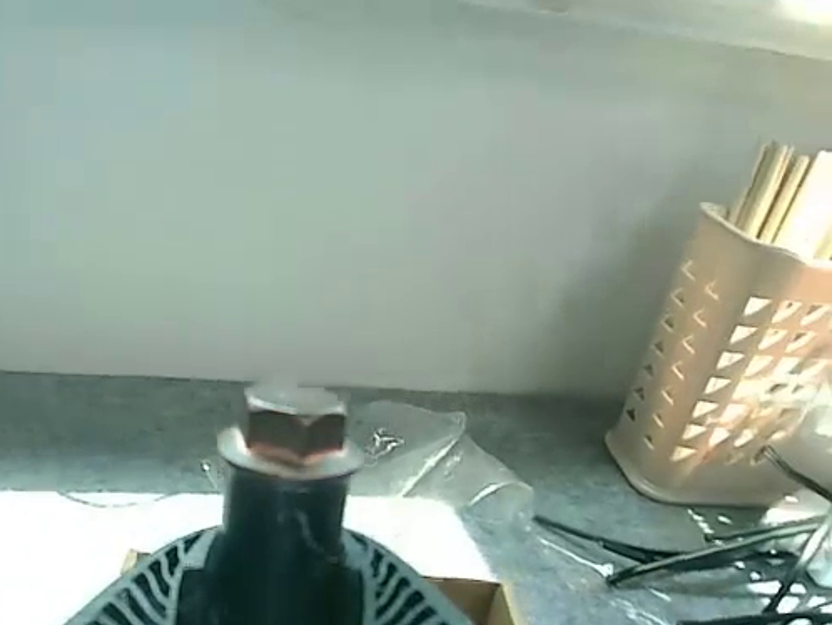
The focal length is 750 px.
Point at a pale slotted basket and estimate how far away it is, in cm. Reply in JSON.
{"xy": [734, 385], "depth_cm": 40.6}
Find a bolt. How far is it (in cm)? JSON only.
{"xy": [293, 428], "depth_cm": 10.7}
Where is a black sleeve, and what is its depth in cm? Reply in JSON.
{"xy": [279, 585], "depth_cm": 11.2}
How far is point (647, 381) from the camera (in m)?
0.451
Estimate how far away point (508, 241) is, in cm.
46.8
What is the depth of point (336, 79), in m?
0.405
